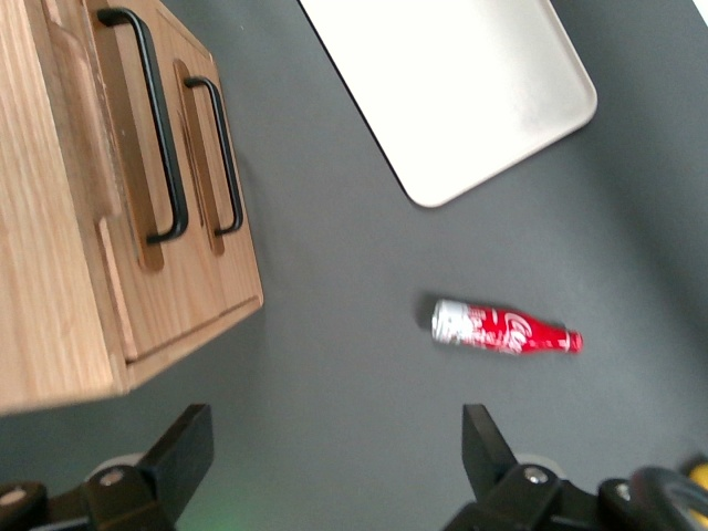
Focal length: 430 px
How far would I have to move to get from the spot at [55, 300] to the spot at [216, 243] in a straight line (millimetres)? 197 mm
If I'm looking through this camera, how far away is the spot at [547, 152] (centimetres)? 55.5 cm
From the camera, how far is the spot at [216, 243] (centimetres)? 45.4 cm
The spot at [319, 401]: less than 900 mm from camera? Yes
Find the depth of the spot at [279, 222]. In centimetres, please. 58.7 cm
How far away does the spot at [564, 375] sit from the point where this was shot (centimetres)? 58.5 cm
